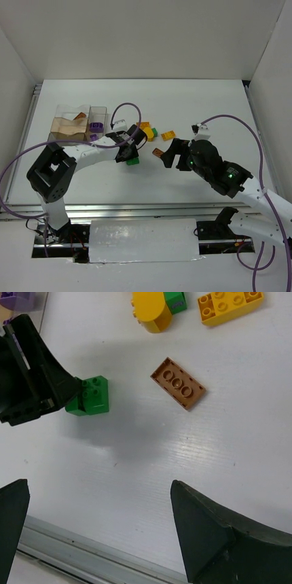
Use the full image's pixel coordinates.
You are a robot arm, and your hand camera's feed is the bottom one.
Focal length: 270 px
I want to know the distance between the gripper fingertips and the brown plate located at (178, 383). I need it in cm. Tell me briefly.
22 cm, roughly.
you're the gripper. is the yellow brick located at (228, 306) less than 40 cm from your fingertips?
Yep
